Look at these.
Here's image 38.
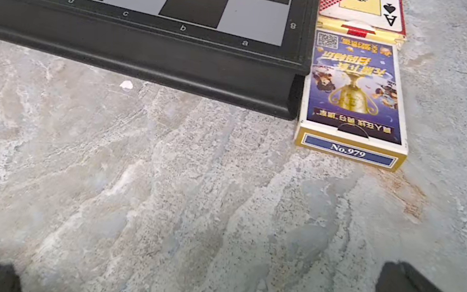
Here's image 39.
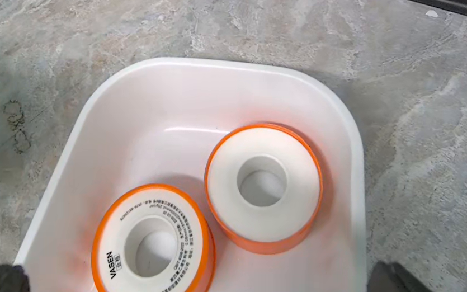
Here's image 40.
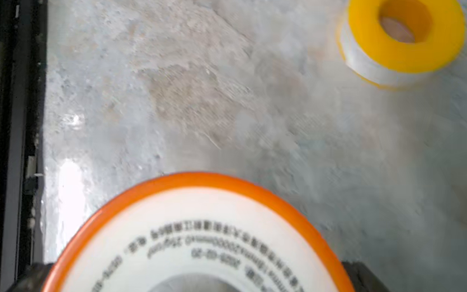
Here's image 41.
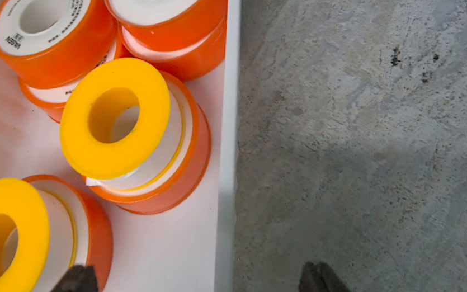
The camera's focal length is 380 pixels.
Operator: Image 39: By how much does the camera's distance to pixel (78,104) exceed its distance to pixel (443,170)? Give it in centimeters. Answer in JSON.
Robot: {"answer_cm": 4.2}
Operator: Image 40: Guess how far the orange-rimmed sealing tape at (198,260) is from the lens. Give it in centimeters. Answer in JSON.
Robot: {"answer_cm": 7.9}
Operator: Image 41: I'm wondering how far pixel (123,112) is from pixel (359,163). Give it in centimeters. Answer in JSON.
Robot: {"answer_cm": 12.2}
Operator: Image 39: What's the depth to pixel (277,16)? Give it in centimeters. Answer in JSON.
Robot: {"answer_cm": 33.3}
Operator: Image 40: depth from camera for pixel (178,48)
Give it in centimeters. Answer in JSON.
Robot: {"answer_cm": 21.8}
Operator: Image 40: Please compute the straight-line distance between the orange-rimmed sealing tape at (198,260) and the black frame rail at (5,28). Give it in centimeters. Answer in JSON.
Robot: {"answer_cm": 21.6}
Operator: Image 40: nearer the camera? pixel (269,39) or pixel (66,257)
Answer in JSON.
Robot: {"answer": "pixel (66,257)"}
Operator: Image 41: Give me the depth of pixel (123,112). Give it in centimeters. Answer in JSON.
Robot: {"answer_cm": 19.0}
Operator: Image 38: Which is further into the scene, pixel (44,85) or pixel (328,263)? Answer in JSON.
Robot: {"answer": "pixel (44,85)"}
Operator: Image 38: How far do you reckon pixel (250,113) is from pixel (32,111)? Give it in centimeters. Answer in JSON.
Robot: {"answer_cm": 13.9}
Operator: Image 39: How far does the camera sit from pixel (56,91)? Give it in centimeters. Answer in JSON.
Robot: {"answer_cm": 31.5}
